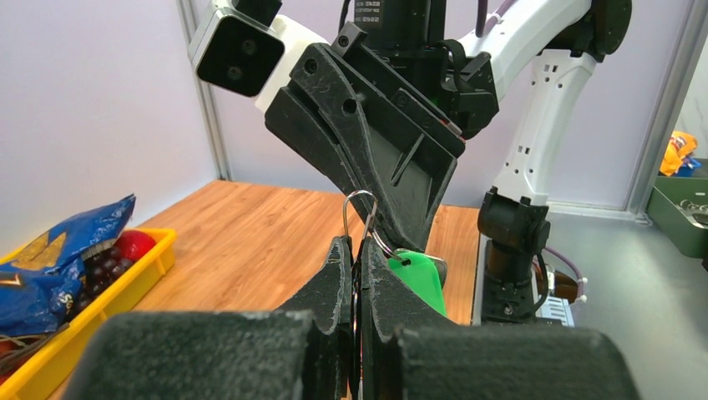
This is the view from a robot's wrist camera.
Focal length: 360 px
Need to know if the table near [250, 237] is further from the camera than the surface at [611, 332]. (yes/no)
Yes
